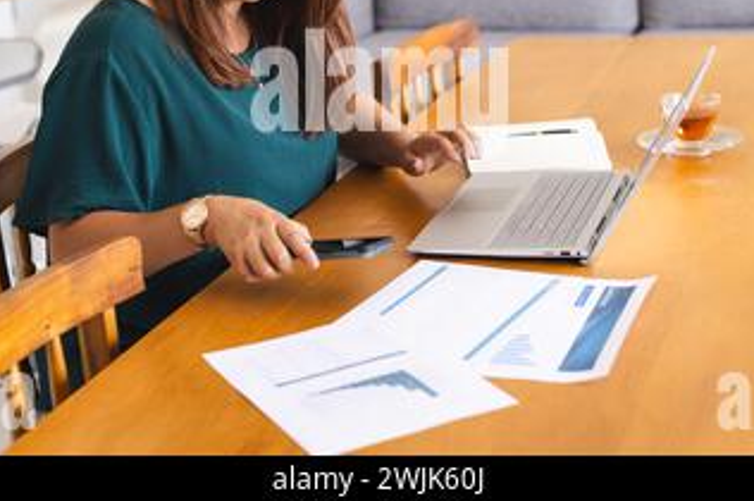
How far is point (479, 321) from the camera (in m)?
1.358
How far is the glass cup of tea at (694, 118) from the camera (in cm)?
190.1
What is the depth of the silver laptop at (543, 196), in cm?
164.6
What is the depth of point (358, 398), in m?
1.209
